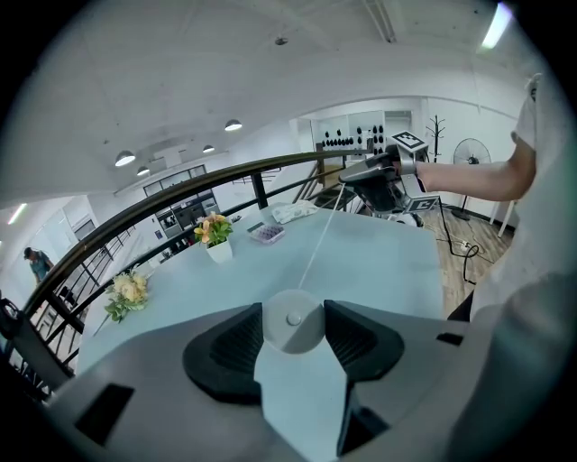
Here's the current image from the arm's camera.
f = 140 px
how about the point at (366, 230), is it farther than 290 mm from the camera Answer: Yes
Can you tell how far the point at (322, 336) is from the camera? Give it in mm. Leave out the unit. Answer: 85
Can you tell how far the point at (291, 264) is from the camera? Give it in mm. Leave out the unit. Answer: 348
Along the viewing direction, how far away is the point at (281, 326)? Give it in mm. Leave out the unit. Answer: 87
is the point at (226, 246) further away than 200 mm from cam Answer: Yes
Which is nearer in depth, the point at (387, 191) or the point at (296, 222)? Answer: point at (387, 191)
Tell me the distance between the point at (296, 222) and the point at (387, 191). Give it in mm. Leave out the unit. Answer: 362
